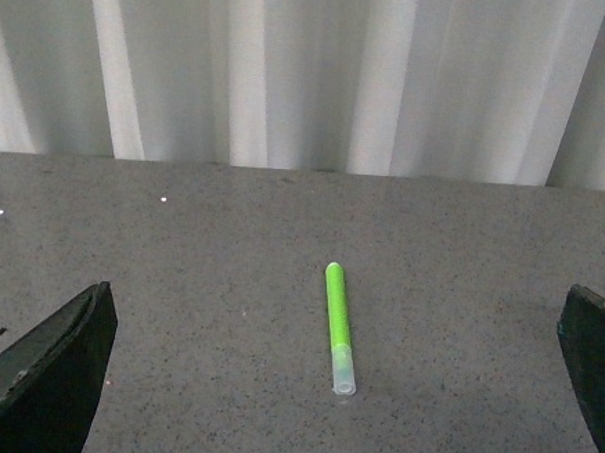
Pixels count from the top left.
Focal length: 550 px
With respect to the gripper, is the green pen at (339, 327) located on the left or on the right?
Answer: right
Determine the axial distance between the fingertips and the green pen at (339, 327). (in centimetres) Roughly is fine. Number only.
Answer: 25
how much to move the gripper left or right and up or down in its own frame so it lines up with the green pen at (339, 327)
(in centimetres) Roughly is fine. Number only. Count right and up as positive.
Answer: 4, -25
